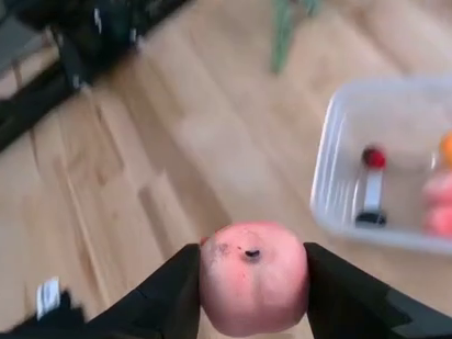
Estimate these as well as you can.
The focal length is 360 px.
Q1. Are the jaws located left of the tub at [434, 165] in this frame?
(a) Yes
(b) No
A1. a

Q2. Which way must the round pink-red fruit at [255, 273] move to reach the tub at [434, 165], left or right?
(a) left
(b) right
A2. b

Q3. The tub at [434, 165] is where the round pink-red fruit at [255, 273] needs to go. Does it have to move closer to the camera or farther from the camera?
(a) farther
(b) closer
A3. a

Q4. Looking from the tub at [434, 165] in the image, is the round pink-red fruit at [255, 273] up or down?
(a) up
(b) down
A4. b

